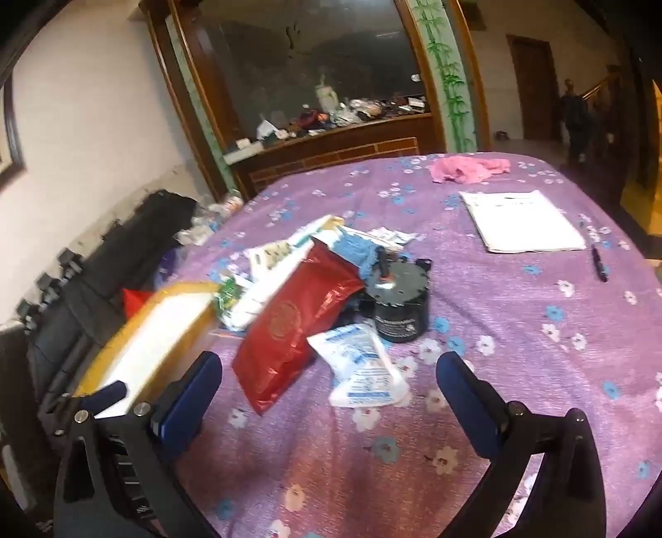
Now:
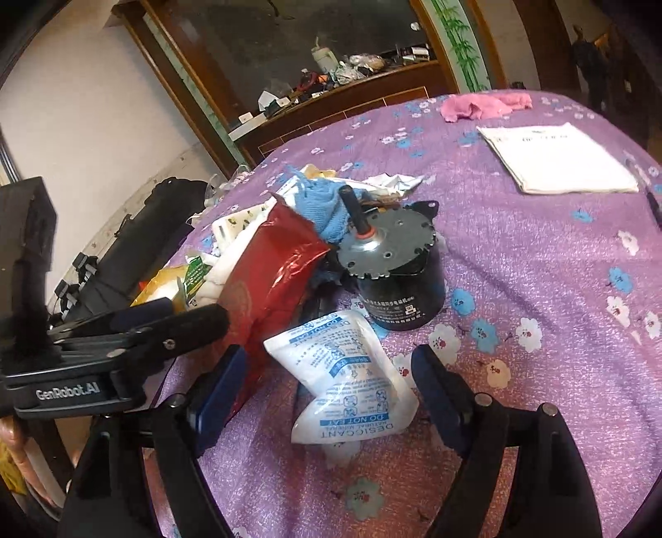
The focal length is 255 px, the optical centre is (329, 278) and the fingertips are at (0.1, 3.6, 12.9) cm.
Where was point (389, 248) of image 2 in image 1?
[401, 288]
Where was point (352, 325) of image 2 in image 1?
[367, 334]
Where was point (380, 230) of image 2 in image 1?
[394, 276]
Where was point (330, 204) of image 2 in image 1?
[363, 255]
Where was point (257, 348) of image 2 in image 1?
[302, 347]
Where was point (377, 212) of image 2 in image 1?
[390, 263]
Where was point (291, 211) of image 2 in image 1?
[333, 255]
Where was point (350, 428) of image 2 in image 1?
[367, 399]
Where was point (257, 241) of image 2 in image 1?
[301, 273]
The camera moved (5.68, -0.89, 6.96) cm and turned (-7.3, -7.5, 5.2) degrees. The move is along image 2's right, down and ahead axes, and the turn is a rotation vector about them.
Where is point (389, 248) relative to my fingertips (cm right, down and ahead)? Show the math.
Match in image 1: (401, 288)
Lens distortion: small
Without the rotation = (401, 288) rotated by (7.3, 7.5, -5.2) degrees = (438, 247)
Disparity in x = 438 - 389 = 49 px
Pixels from centre = 438 - 329 = 109 px
Depth = (focal length * move right - pixels from centre * move ahead) / disparity = (255 * 5.68 - 109 * 6.96) / 49 = (1448.4 - 758.64) / 49 = 689.76 / 49 = 14.1 cm
Right of the camera = (x - centre x) * depth / focal length = (389 - 329) * 14.1 / 255 = 3.3 cm
Down from the camera = (y - centre y) * depth / focal length = (248 - 278) * 14.1 / 255 = -1.7 cm
From the fingertips = (right, down, depth) - fingertips = (3.3, -1.7, 14.1) - (0.1, 3.6, 12.9) = (3.2, -5.3, 1.2) cm
Would closing now pinch that exact spot? no
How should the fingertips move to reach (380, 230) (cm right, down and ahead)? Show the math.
Match in image 1: (394, 276)
Lens distortion: small
Without the rotation = (394, 276) rotated by (7.3, 7.5, -5.2) degrees = (430, 235)
Disparity in x = 430 - 380 = 50 px
Pixels from centre = 430 - 329 = 101 px
Depth = (focal length * move right - pixels from centre * move ahead) / disparity = (255 * 5.68 - 101 * 6.96) / 50 = (1448.4 - 702.96) / 50 = 745.44 / 50 = 14.9 cm
Right of the camera = (x - centre x) * depth / focal length = (380 - 329) * 14.9 / 255 = 3.0 cm
Down from the camera = (y - centre y) * depth / focal length = (230 - 278) * 14.9 / 255 = -2.8 cm
From the fingertips = (right, down, depth) - fingertips = (3.0, -2.8, 14.9) - (0.1, 3.6, 12.9) = (2.9, -6.4, 2.0) cm
Would closing now pinch that exact spot? no
